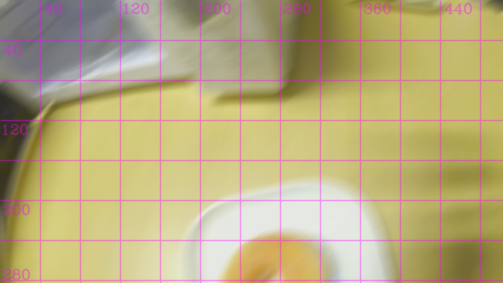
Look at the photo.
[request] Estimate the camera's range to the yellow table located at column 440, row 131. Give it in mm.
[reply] 196
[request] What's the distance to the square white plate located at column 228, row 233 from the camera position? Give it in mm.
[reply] 193
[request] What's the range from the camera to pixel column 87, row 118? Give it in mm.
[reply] 339
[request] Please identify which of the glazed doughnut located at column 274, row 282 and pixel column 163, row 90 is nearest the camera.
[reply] glazed doughnut located at column 274, row 282
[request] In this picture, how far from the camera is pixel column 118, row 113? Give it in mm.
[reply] 321
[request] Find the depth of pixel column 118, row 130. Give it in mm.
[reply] 302
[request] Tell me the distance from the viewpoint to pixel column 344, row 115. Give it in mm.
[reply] 230
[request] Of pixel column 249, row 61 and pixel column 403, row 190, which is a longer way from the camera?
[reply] pixel column 249, row 61
